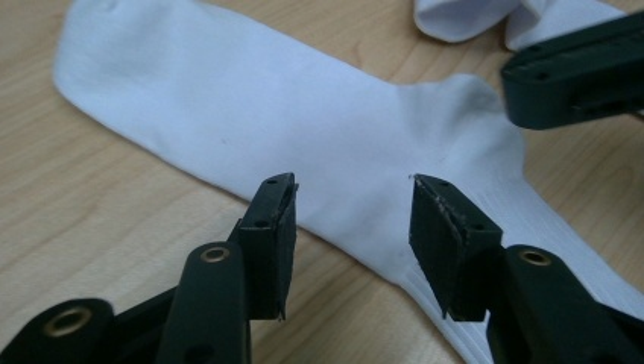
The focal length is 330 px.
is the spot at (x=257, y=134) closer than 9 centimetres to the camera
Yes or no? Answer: No
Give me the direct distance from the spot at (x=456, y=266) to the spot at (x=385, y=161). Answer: 63 millimetres
